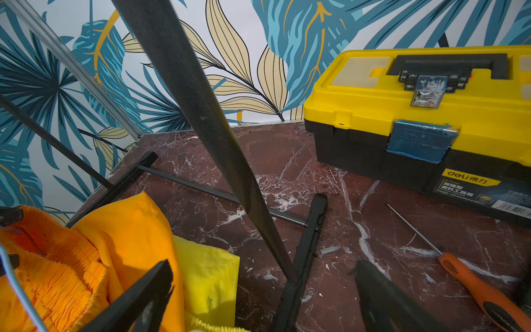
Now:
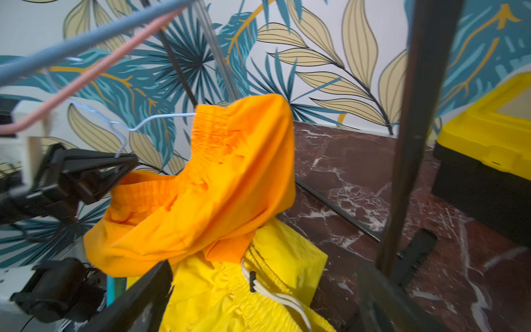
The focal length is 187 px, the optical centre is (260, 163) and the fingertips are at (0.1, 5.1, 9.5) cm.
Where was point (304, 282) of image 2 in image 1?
[219, 299]
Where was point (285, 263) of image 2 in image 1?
[192, 289]
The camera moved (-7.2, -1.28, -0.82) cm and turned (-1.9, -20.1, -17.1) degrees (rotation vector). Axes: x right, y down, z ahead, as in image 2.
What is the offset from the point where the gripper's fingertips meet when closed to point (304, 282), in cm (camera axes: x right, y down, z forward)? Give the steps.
Match in image 1: (219, 299)
Lens distortion: small
Corrected for the turn = (219, 299) rotated by (1.9, 20.1, 17.1) degrees = (250, 276)
Parallax in x = 250 - 304 = -54 px
Pixels from centre = 250 - 260 = -10 px
Depth = (focal length * move right - pixels from centre * move ahead) / parallax = (187 * (-7.2) - (-10) * (-0.82)) / (-54) = (-1346.4 - 8.2) / (-54) = -1354.6 / (-54) = 25.1 cm
Right of the camera ≈ 6.0 cm
Down from the camera ≈ 14.8 cm
Offset = (right, down, depth) - fingertips = (6.0, 14.8, 25.1) - (0.1, 5.1, 9.5) = (5.9, 9.7, 15.6) cm
Between the fingers? no
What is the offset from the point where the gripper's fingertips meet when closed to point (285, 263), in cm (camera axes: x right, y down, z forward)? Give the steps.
Match in image 1: (192, 289)
Lens distortion: small
Corrected for the turn = (192, 289) rotated by (1.9, 20.1, 17.1) degrees = (231, 256)
Parallax in x = 231 - 285 = -54 px
Pixels from centre = 231 - 260 = -29 px
Depth = (focal length * move right - pixels from centre * move ahead) / parallax = (187 * (-7.2) - (-29) * (-0.82)) / (-54) = (-1346.4 - 23.78) / (-54) = -1370.18 / (-54) = 25.4 cm
Right of the camera ≈ 3.3 cm
Down from the camera ≈ 12.7 cm
Offset = (right, down, depth) - fingertips = (3.3, 12.7, 25.4) - (0.1, 5.1, 9.5) = (3.2, 7.6, 15.9) cm
Between the fingers? no
